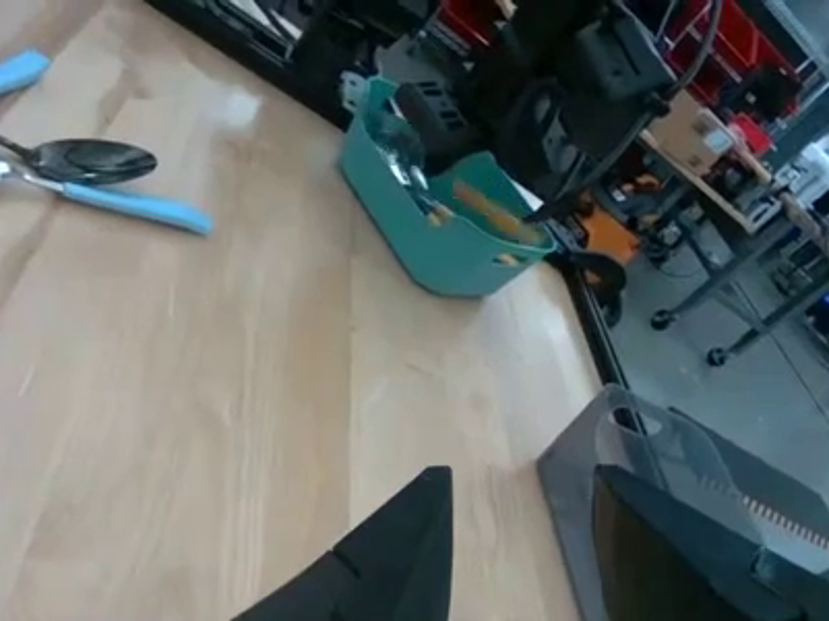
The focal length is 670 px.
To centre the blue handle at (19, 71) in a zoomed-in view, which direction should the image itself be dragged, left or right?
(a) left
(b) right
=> b
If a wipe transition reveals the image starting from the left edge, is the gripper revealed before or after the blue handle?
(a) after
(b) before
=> a
